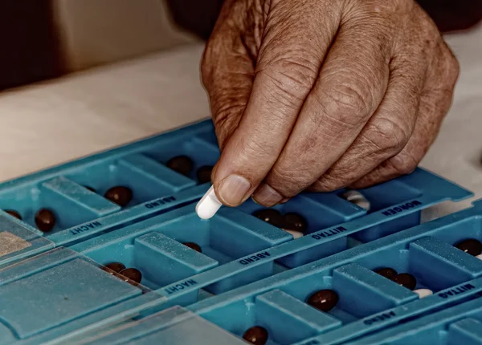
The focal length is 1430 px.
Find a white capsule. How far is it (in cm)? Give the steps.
Pixel: (208, 204)
Edges: (202, 218), (214, 187)
Size in the image = √((214 - 202)² + (218 - 187)²) = 33 px
True size ≈ 1.1 cm
Distance from the camera = focal length × true size / size in the image = 1430 × 1.1 / 33 = 47.7 cm
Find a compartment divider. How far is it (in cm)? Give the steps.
Pixel: (80, 196)
Edges: (43, 182), (116, 211)
Size in the image = √((116 - 43)² + (211 - 182)²) = 79 px
True size ≈ 2.7 cm
Distance from the camera = focal length × true size / size in the image = 1430 × 2.7 / 79 = 48.9 cm
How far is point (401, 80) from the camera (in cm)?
48.3
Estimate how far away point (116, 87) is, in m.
0.616
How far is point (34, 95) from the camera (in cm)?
60.4
